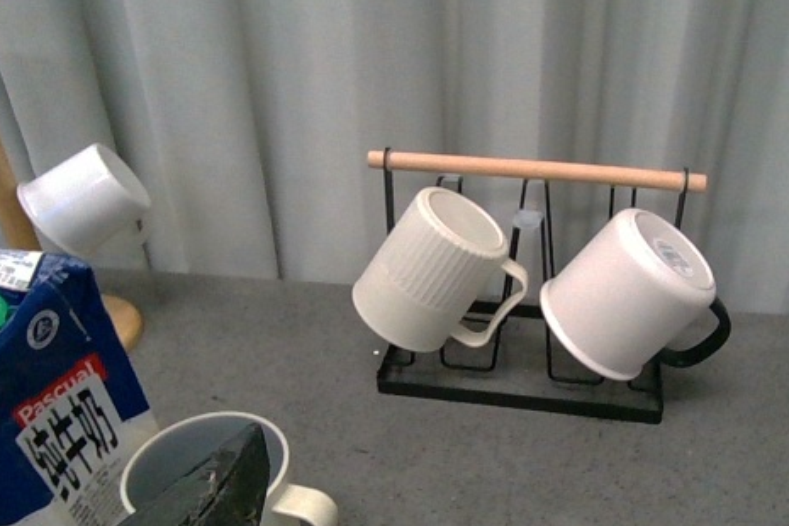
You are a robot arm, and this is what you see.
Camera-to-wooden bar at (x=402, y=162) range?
51.0 cm.
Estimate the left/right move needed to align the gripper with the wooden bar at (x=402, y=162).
6.6 cm left.
